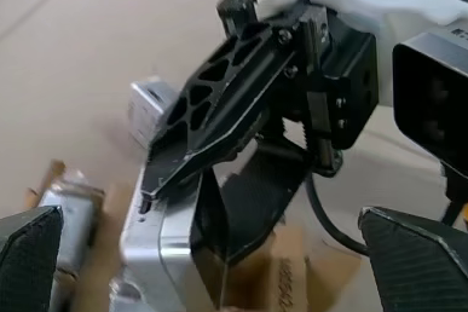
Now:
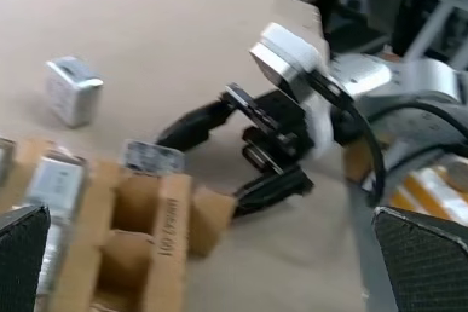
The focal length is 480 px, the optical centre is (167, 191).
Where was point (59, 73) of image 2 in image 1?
[145, 97]
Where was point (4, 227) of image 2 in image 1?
on the gripper
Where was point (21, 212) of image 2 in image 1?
on the gripper
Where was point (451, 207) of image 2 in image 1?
out of view
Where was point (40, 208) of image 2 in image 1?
on the gripper
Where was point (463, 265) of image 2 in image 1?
on the gripper
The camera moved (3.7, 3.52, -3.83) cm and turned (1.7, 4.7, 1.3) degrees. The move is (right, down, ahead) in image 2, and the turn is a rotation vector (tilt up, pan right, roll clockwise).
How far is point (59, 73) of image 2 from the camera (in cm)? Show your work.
Same point in image 1: (145, 97)
Lens distortion: small
Without the rotation = (145, 97) rotated by (-1.7, -4.7, -1.3) degrees = (104, 112)
Parallax in x = 104 - 59 = 45 px
Pixels from centre = 104 - 167 = -63 px
Depth = (focal length · move right - pixels from centre · move ahead) / parallax = (480 · 3.7 - (-63) · (-3.83)) / 45 = (1776 - 241.29) / 45 = 1534.71 / 45 = 34.1 cm
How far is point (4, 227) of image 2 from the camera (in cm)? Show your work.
Same point in image 1: it moves with the camera, so can't triangulate
Depth ≈ 8.0 cm
